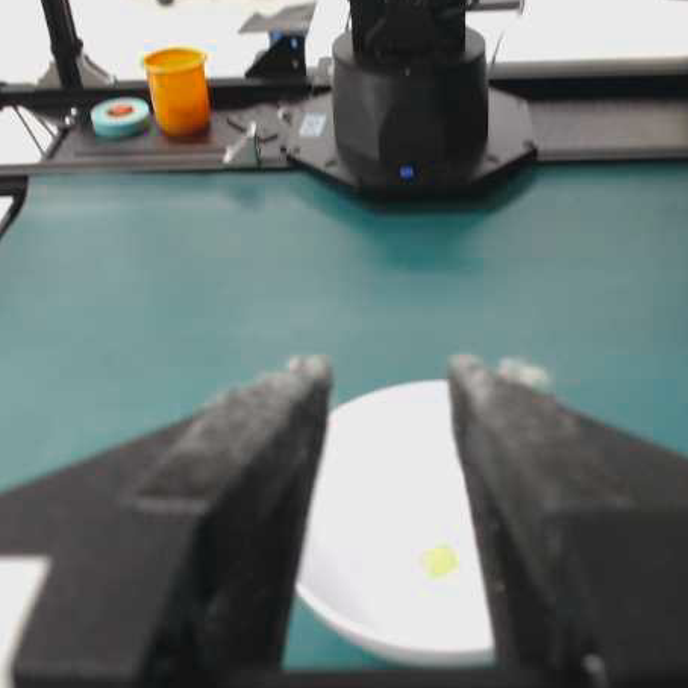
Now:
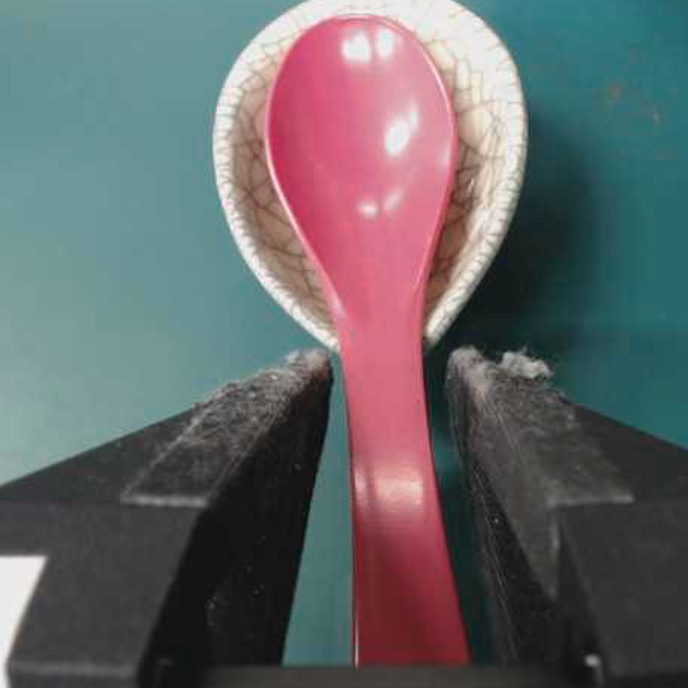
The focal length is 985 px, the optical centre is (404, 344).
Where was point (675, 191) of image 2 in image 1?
out of view
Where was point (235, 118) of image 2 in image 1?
out of view
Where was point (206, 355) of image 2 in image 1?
out of view
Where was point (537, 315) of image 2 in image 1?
out of view
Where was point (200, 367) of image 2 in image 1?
out of view
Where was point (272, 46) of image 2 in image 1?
out of view
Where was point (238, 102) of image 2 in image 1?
out of view
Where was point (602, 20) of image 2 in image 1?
out of view
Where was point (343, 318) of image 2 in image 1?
out of view
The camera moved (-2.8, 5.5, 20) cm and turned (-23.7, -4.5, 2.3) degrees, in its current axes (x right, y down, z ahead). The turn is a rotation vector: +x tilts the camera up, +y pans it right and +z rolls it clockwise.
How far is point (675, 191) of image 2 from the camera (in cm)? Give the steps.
Match in image 1: out of view, so can't triangulate
Estimated depth ~ 21.1 cm
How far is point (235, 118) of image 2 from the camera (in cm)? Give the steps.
Match in image 1: out of view, so can't triangulate
Estimated depth ~ 19.2 cm
